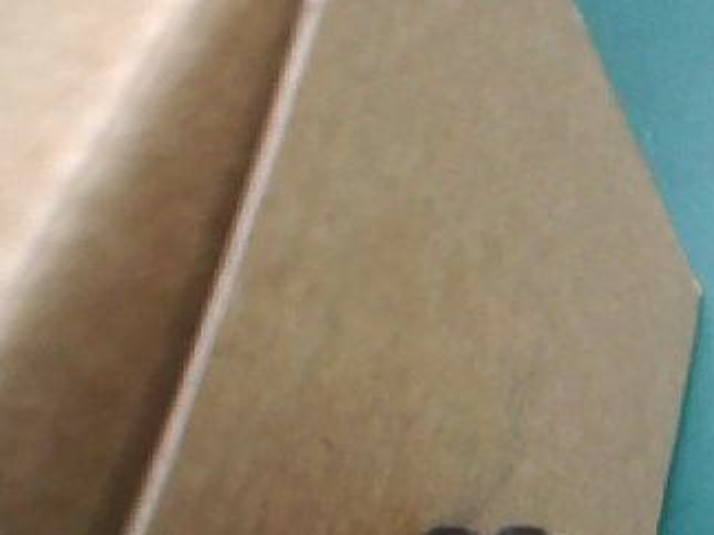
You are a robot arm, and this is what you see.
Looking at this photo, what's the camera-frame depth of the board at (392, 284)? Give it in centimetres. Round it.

roughly 10cm

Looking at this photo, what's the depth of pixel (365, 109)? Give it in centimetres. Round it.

roughly 10cm

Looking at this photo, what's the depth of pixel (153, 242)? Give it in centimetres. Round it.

roughly 8cm

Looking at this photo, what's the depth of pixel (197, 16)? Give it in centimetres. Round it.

roughly 8cm

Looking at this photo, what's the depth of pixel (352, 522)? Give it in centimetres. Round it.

roughly 11cm

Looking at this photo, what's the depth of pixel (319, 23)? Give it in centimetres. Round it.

roughly 9cm

